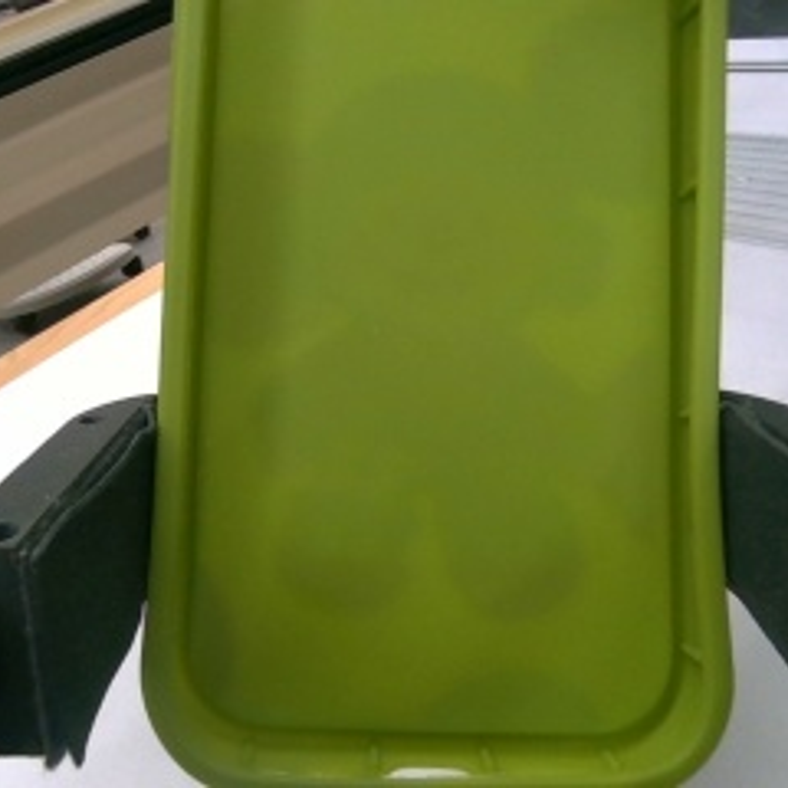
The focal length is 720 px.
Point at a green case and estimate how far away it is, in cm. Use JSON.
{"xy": [435, 586], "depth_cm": 9.3}
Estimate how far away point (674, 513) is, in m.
0.092
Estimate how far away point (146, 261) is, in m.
2.094
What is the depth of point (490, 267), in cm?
10.0
